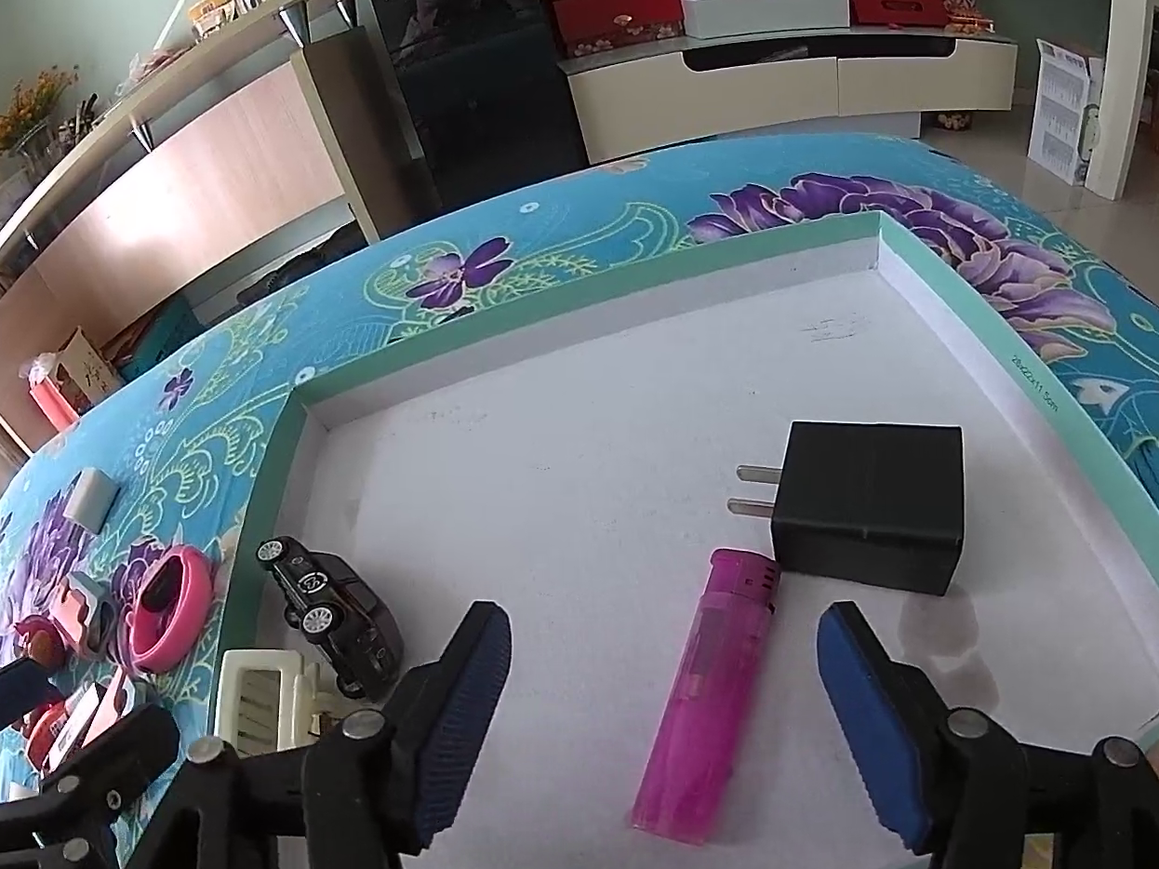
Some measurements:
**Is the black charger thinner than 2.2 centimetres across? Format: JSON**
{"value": false}

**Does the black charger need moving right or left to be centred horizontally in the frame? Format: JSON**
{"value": "left"}

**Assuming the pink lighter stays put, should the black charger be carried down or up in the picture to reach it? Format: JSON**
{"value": "down"}

